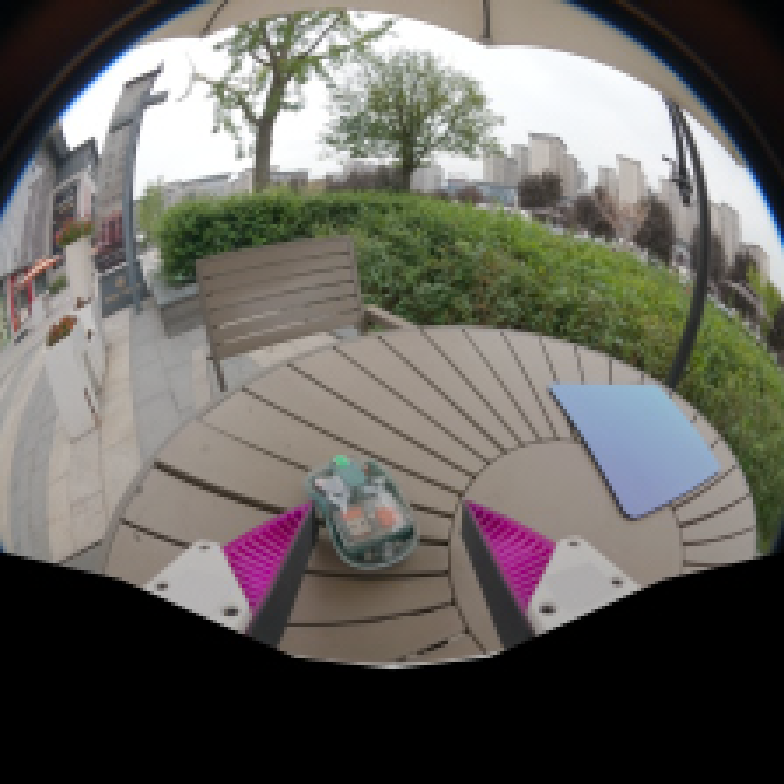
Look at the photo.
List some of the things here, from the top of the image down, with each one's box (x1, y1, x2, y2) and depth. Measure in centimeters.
1. brown wooden chair: [196, 238, 410, 392], 75.6 cm
2. green transparent container: [304, 458, 420, 570], 16.6 cm

